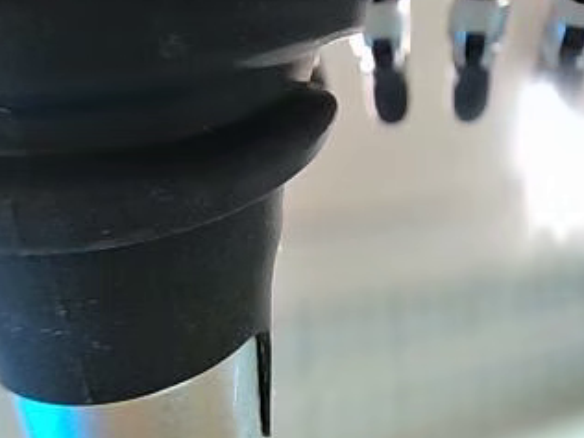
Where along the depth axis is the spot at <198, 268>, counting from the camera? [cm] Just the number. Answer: 6.8
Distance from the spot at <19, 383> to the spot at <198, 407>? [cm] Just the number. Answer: 2.1
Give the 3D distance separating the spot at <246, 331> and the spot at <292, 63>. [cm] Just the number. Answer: 3.6
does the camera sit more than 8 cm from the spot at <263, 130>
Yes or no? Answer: No.
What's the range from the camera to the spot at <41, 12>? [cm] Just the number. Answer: 5.0
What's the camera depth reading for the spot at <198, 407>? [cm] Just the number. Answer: 7.8
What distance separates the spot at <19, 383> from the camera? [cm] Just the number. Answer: 7.4
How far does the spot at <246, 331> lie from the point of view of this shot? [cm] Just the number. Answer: 7.7
